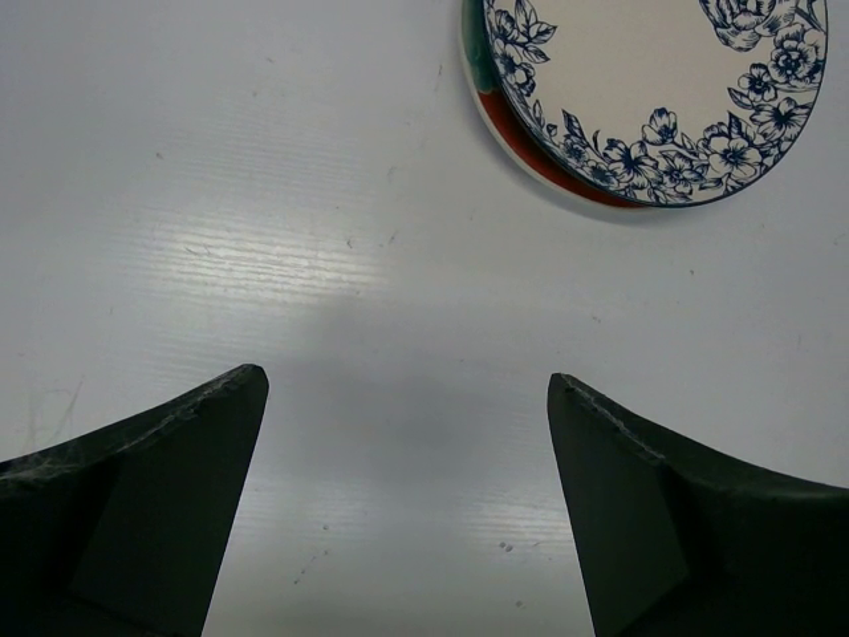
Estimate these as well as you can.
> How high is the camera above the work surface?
316 mm.
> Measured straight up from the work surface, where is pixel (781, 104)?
40 mm.
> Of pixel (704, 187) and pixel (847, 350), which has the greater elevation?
Pixel (704, 187).
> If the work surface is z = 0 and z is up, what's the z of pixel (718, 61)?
32 mm.
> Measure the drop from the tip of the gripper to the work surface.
168 mm.
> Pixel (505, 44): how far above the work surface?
41 mm.
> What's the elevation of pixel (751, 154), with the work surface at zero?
42 mm.
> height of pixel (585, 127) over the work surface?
35 mm.
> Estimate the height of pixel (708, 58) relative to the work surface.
32 mm.
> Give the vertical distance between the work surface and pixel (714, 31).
32 mm.
